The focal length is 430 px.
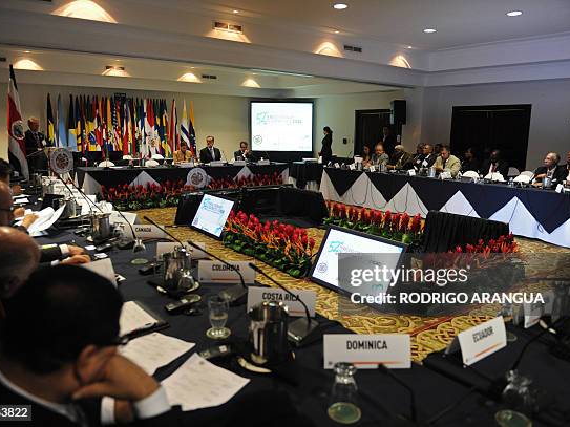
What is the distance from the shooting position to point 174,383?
1323 mm

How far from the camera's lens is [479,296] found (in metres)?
3.42

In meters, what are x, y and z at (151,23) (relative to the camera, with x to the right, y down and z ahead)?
(-1.77, -2.53, 5.72)

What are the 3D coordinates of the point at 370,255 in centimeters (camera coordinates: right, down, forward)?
(46, 23, 232)

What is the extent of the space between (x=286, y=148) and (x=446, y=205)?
7.35 meters

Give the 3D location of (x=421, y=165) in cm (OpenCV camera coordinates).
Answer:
(259, -92, 822)

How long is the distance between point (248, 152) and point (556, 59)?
6.13 meters

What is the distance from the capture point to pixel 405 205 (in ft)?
23.4

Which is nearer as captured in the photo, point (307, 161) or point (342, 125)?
point (307, 161)

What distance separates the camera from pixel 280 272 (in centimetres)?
372

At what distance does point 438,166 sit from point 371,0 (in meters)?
3.47

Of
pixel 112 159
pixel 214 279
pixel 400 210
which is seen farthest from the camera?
pixel 112 159

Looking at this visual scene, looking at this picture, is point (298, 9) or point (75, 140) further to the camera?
point (75, 140)

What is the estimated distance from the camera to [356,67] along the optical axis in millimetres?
8352

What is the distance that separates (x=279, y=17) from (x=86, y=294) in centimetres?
643

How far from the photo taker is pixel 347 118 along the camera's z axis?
41.7 feet

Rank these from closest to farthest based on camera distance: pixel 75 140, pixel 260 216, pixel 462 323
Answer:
pixel 462 323, pixel 260 216, pixel 75 140

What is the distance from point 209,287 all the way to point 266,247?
162cm

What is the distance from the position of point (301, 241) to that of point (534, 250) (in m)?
3.52

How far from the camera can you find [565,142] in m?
8.31

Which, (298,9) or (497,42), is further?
(497,42)

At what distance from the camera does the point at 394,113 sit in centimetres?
1021

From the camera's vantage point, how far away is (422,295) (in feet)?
10.0
